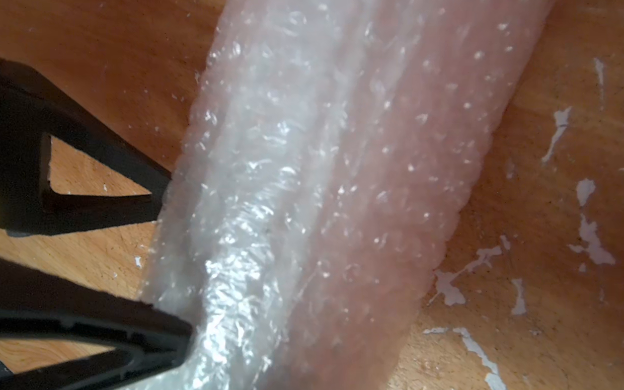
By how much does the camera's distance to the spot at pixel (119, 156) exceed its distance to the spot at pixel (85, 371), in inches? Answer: About 1.9 inches.
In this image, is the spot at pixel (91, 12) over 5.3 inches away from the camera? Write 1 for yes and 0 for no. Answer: 1
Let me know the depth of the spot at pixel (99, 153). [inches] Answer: About 5.2 inches.
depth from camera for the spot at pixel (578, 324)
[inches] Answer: About 5.8 inches.
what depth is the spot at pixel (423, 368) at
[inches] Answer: About 6.2 inches.
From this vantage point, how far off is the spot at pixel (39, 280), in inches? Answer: About 3.0 inches.
